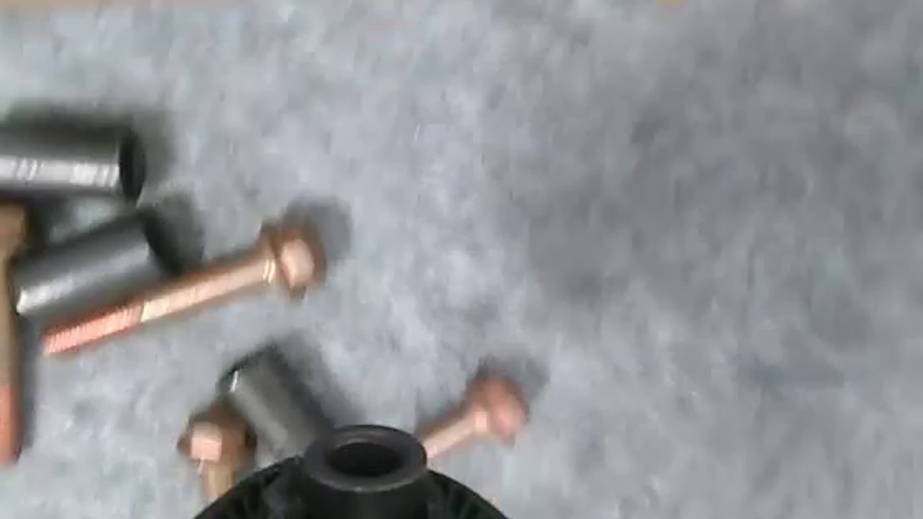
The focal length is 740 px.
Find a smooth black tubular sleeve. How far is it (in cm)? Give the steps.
Location: (5, 157)
Edge pixels: (51, 194), (54, 124)
Size in the image = √((54 - 51)² + (194 - 124)²) = 70 px
Actual size ≈ 1.5 cm
Distance from the camera = focal length · actual size / size in the image = 740 · 1.5 / 70 = 15.9 cm
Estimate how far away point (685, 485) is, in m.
0.215
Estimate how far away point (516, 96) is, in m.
0.177
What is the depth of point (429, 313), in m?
0.195
